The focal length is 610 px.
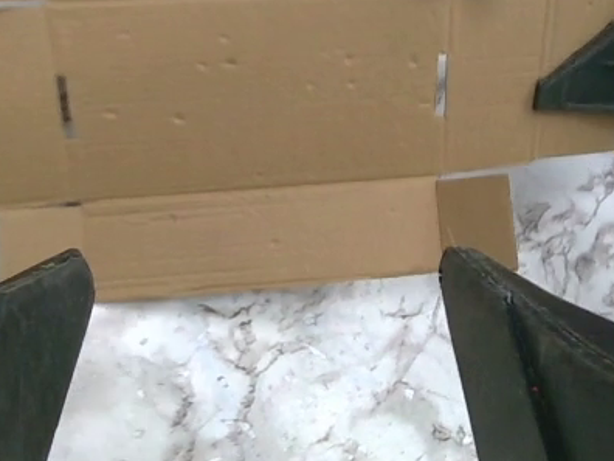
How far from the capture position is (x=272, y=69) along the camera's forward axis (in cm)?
27.1

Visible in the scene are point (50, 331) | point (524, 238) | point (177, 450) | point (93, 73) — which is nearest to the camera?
point (50, 331)

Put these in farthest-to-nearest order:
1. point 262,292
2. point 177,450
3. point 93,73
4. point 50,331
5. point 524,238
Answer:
point 524,238
point 262,292
point 177,450
point 93,73
point 50,331

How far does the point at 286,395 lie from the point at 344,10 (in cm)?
19.3

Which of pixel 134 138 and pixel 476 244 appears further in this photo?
pixel 476 244

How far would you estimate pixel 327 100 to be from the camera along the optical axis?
281 mm

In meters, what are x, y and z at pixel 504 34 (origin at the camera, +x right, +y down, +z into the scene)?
(0.094, -0.093, 0.284)

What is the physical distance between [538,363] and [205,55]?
0.694 ft

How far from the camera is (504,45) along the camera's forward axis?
0.940 ft

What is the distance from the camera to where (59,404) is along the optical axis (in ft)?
0.429

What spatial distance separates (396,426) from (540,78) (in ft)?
0.656

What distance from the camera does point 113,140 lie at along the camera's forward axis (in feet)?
0.901

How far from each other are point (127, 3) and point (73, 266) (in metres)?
0.158

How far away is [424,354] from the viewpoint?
368 mm

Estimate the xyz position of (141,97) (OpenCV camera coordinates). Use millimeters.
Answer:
(-75, -60, 269)

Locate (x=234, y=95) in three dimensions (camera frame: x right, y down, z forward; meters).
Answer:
(-0.033, -0.062, 0.274)

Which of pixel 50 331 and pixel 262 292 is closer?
pixel 50 331

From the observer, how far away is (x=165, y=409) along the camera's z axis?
11.42 inches

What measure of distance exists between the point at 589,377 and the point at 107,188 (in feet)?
0.797

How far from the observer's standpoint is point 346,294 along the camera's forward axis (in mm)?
355

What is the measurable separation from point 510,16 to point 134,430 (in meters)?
0.259

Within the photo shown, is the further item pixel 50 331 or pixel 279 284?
pixel 279 284

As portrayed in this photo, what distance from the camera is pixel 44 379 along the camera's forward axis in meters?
0.122
